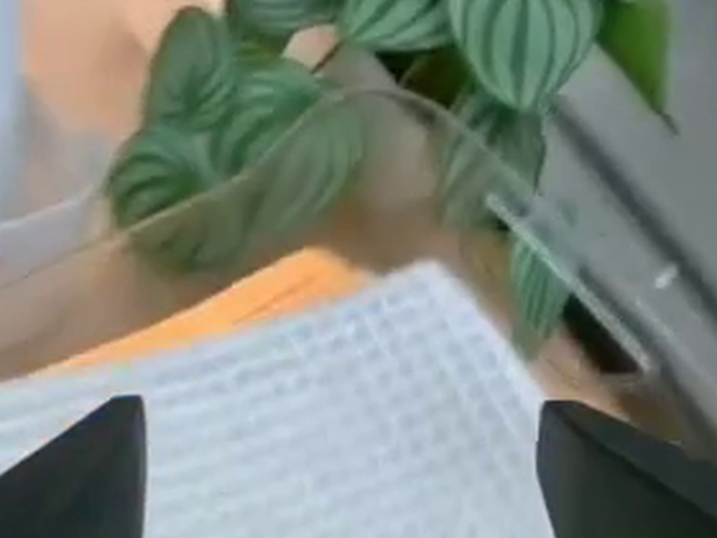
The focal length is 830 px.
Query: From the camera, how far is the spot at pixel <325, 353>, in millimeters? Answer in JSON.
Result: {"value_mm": 230}
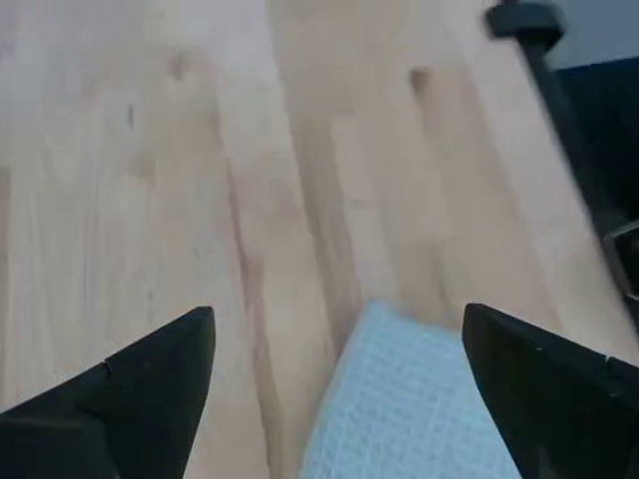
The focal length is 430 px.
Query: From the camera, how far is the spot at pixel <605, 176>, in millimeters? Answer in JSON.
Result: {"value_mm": 305}
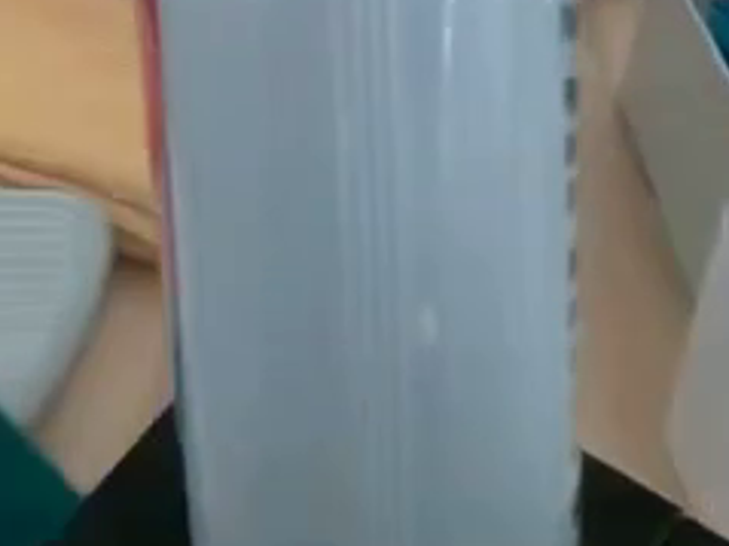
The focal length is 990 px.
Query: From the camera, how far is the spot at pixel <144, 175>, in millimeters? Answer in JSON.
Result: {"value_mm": 362}
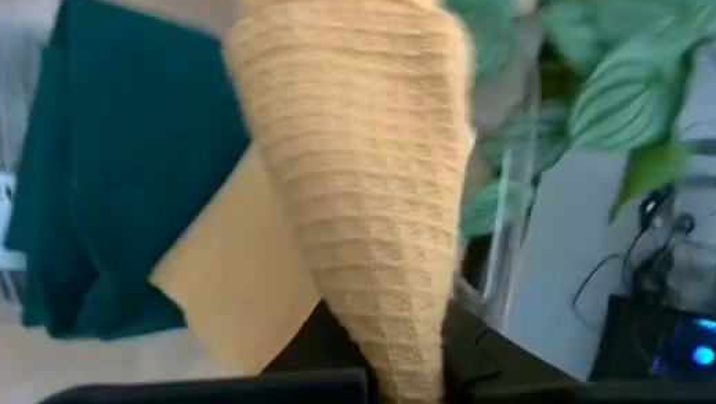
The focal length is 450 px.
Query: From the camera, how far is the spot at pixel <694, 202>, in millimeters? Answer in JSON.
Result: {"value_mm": 2392}
